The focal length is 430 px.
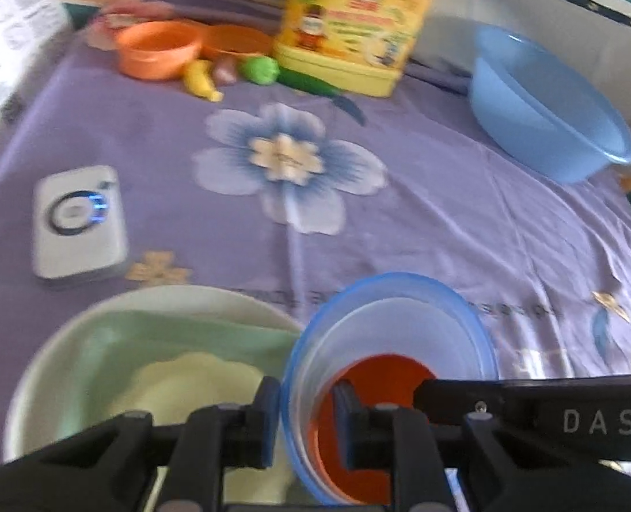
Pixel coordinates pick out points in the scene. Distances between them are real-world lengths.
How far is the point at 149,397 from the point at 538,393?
0.588 ft

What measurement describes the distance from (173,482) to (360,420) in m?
0.05

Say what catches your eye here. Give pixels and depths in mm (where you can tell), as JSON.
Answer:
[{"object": "white plate", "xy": [41, 376], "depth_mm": 182}, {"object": "purple cloth", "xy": [415, 238], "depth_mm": 345}, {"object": "clear blue-rimmed bowl", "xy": [392, 330]}]

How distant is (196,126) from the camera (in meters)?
0.36

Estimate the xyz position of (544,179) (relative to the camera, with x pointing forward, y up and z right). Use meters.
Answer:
(0.480, 0.100, 0.290)

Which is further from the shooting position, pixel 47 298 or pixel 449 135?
pixel 449 135

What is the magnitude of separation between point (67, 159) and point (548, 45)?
0.67 metres

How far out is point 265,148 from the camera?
368 mm

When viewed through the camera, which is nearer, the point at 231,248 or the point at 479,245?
the point at 231,248

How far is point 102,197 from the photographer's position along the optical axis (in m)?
0.27

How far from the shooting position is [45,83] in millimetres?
358

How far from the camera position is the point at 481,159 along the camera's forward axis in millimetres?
462

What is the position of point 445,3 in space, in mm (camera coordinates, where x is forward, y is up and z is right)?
(518, 367, 187)

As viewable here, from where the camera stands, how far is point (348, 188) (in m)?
0.36

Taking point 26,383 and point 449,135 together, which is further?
point 449,135

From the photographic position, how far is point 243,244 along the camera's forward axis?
0.29 metres

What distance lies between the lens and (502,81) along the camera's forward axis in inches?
16.47

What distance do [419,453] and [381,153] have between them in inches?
14.38
